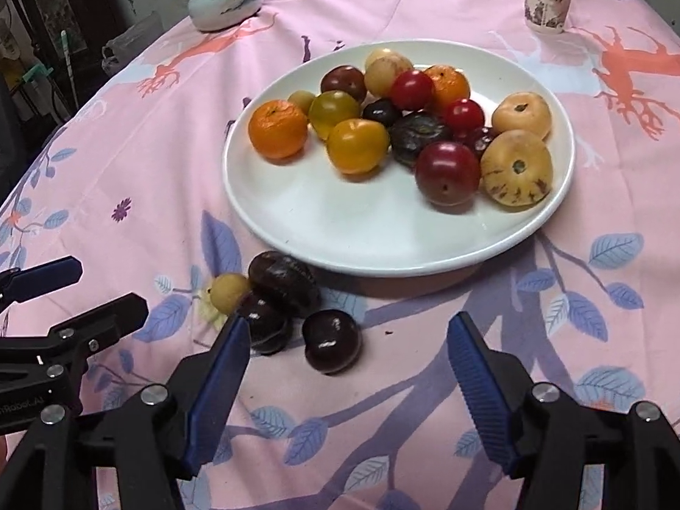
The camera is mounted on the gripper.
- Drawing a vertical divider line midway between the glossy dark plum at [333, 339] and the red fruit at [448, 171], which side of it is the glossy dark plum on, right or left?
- Left
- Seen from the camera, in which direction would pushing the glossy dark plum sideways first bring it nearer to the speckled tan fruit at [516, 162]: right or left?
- Right
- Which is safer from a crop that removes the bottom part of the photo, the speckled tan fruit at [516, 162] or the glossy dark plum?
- The speckled tan fruit
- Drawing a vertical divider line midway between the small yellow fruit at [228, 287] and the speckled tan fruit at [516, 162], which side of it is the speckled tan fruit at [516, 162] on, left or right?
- Right
